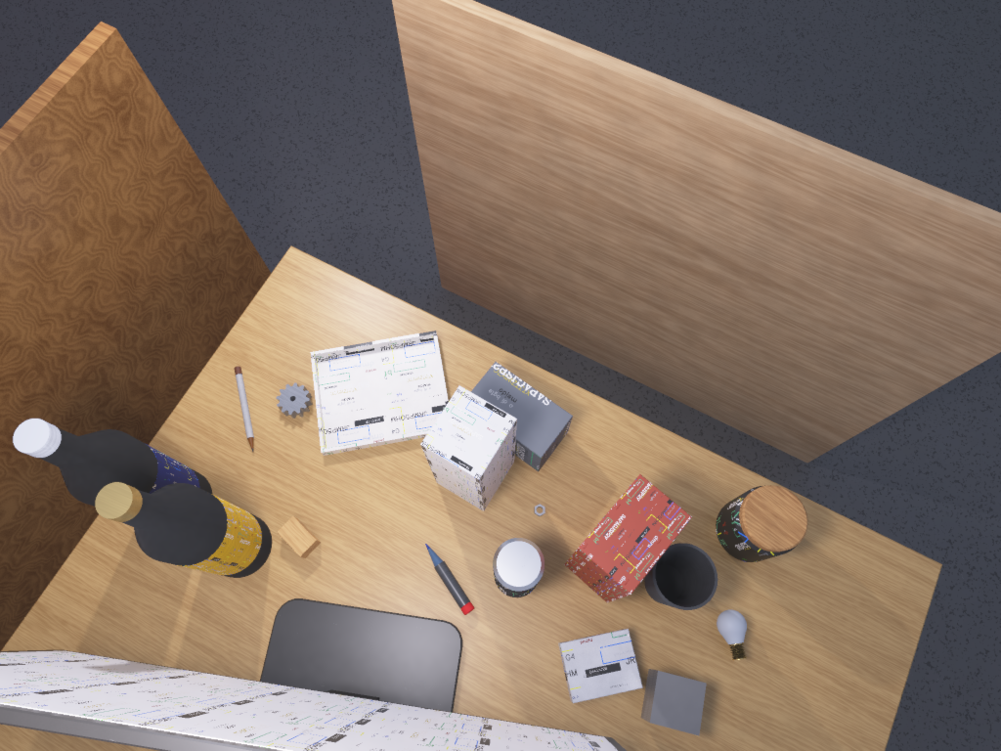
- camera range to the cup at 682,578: 0.847 m
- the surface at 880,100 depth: 1.976 m
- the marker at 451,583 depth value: 0.837 m
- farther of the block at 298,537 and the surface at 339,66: The surface at 339,66
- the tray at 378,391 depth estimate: 0.931 m
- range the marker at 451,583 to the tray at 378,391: 0.260 m
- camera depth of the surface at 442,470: 0.784 m
